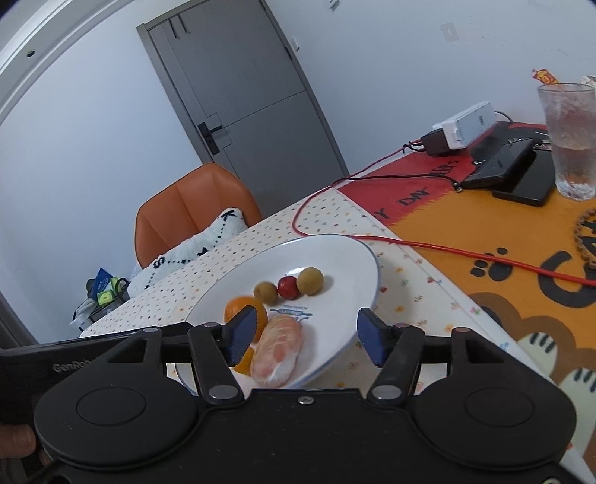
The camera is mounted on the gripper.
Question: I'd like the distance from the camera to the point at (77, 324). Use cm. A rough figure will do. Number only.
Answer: 160

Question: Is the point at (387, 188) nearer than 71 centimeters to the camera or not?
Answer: yep

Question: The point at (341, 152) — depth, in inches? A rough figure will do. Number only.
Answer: 74

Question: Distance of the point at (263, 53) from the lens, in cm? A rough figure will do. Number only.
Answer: 153

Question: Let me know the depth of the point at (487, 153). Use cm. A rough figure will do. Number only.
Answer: 39

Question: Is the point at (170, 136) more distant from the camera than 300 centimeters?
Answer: nope

